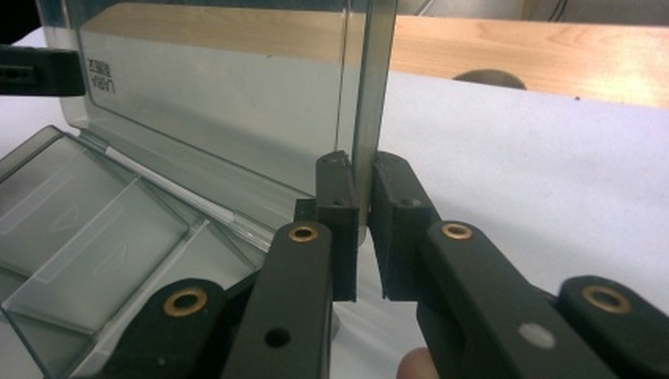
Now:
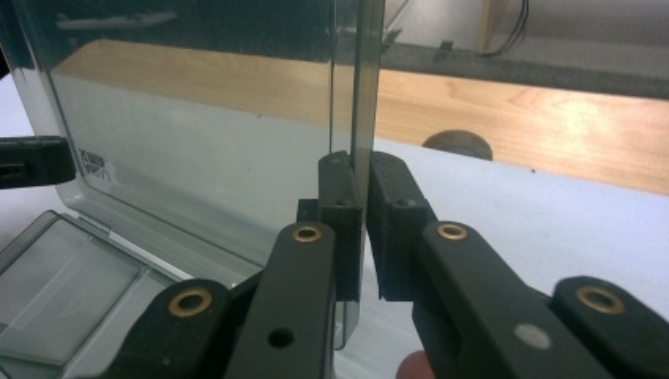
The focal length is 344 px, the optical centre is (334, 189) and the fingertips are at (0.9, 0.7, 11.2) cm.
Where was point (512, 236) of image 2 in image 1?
[549, 164]
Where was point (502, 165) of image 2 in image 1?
[539, 93]
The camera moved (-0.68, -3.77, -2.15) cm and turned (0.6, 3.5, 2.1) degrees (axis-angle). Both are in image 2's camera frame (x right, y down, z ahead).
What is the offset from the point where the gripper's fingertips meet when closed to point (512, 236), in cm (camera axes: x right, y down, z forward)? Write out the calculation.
Match in image 1: (549, 164)
Lens distortion: small
Without the rotation = (549, 164) rotated by (-0.6, -3.5, -2.1) degrees = (520, 161)
Disparity in y = 161 - 236 = -75 px
Pixels from centre = 161 - 189 = -28 px
Depth = (focal length · move down - pixels from centre · move ahead) / disparity = (344 · (-3.77) - (-28) · (-2.15)) / (-75) = (-1296.88 - 60.2) / (-75) = -1357.08 / (-75) = 18.1 cm
Right of the camera = (x - centre x) · depth / focal length = (512 - 334) · 18.1 / 344 = 9.4 cm
Down from the camera = (y - centre y) · depth / focal length = (236 - 189) · 18.1 / 344 = 2.5 cm
Offset = (right, down, depth) - fingertips = (9.4, 2.5, 18.1) - (0.9, 0.7, 11.2) = (8.5, 1.8, 6.9) cm
Between the fingers? no
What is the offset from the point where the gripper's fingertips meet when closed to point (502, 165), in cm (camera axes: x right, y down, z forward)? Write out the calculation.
Match in image 1: (539, 93)
Lens distortion: small
Without the rotation = (539, 93) rotated by (-0.6, -3.5, -2.1) degrees = (508, 93)
Disparity in y = 93 - 165 = -72 px
Pixels from centre = 93 - 189 = -96 px
Depth = (focal length · move down - pixels from centre · move ahead) / disparity = (344 · (-3.77) - (-96) · (-2.15)) / (-72) = (-1296.88 - 206.4) / (-72) = -1503.28 / (-72) = 20.9 cm
Right of the camera = (x - centre x) · depth / focal length = (502 - 334) · 20.9 / 344 = 10.2 cm
Down from the camera = (y - centre y) · depth / focal length = (165 - 189) · 20.9 / 344 = -1.5 cm
Offset = (right, down, depth) - fingertips = (10.2, -1.5, 20.9) - (0.9, 0.7, 11.2) = (9.3, -2.2, 9.7) cm
Between the fingers? no
